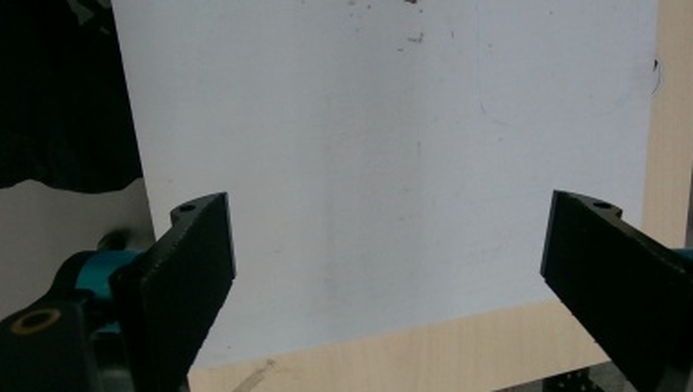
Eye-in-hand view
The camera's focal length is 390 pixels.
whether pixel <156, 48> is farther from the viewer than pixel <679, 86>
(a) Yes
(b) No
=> b
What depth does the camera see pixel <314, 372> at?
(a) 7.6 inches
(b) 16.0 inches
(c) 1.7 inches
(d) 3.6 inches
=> b
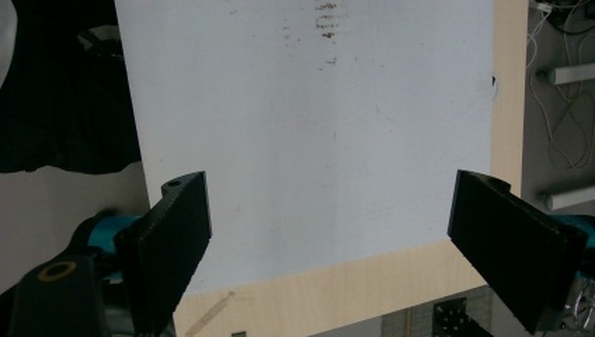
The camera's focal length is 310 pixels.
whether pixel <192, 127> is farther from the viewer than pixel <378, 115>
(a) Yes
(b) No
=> b
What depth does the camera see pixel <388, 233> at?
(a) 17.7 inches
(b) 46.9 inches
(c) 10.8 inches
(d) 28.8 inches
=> a
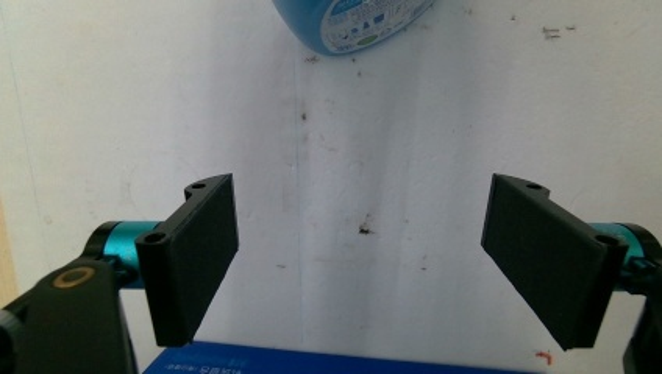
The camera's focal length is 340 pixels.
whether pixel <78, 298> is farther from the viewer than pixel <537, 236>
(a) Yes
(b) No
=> b
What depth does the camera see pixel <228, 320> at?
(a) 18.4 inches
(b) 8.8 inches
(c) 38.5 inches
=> b
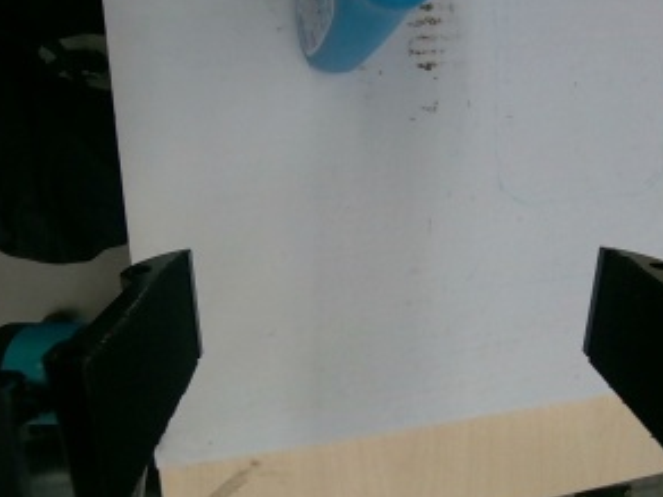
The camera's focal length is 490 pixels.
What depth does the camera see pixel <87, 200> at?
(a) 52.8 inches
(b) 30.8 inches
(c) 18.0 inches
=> c
